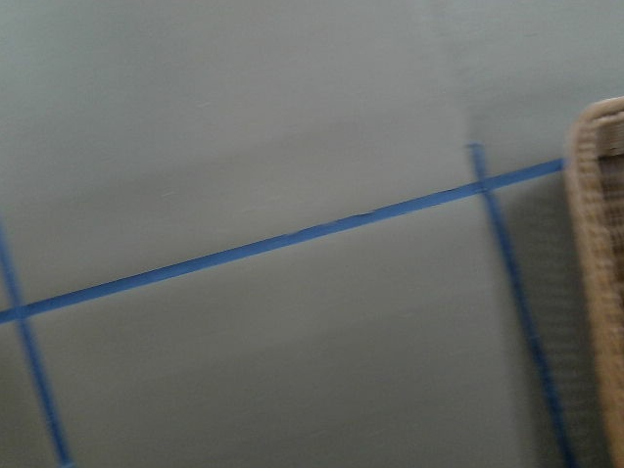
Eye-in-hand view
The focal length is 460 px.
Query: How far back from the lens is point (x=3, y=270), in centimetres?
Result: 37.6 centimetres.
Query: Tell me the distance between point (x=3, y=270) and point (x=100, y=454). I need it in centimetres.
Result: 17.2 centimetres.
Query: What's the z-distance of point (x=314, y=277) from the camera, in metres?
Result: 0.377 metres.
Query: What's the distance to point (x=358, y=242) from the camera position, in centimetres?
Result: 37.7 centimetres.
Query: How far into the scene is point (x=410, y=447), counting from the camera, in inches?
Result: 14.7 inches.
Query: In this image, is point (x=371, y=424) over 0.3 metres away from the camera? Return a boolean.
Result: True
